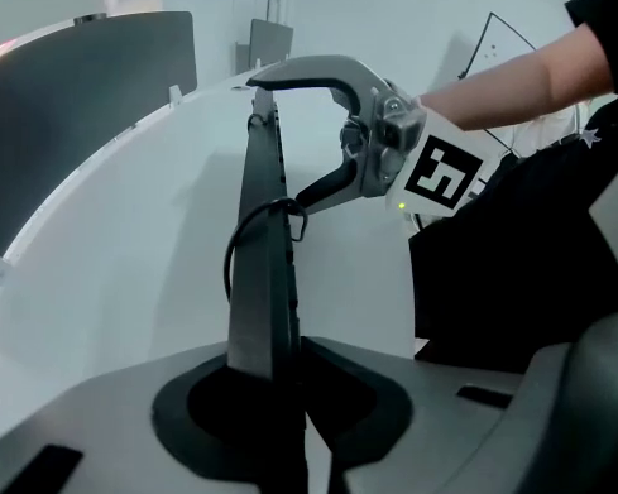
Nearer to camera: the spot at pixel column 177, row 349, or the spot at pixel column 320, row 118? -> The spot at pixel column 177, row 349.
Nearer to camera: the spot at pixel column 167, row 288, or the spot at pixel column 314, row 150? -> The spot at pixel column 167, row 288.
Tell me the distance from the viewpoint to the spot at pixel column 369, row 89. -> 5.0 inches.
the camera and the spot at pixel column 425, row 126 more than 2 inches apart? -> Yep.
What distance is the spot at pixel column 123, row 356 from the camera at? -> 4.2 inches.
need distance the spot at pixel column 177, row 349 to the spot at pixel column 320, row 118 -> 22.0 inches.
